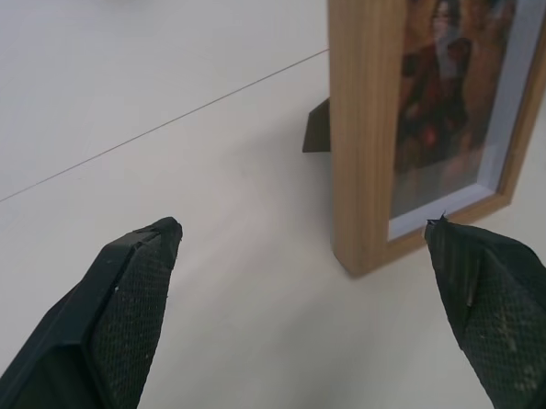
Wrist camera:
Tell me how far it is between pixel (480, 166) and pixel (442, 190). [centimeters]
2.7 centimetres.
pixel (234, 115) vs pixel (128, 290), which is further away
Pixel (234, 115).
How far away does pixel (377, 110) sit from the point where this was shot in centimeters?
14.1 centimetres.
Compare the depth of pixel (512, 28) and pixel (442, 190). Which is farther?
Pixel (442, 190).
